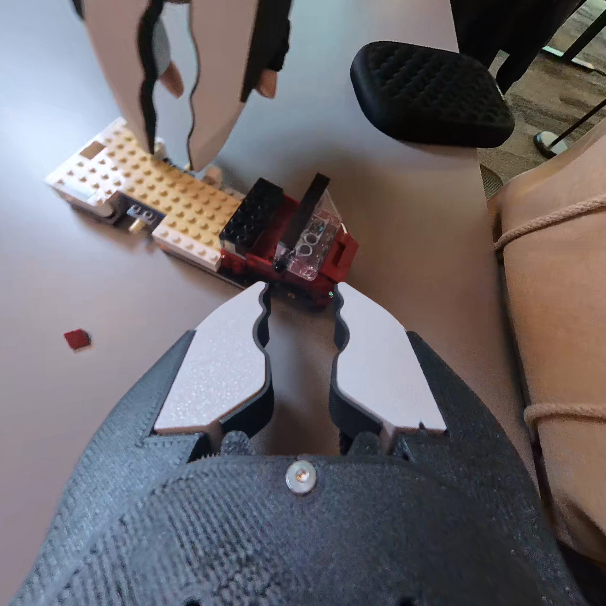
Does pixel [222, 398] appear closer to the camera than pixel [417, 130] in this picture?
yes
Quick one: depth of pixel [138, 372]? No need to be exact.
0.14 m
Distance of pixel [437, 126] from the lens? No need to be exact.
0.25 m
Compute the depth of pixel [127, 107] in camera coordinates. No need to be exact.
0.14 m
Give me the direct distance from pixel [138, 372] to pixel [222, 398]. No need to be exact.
0.10 m
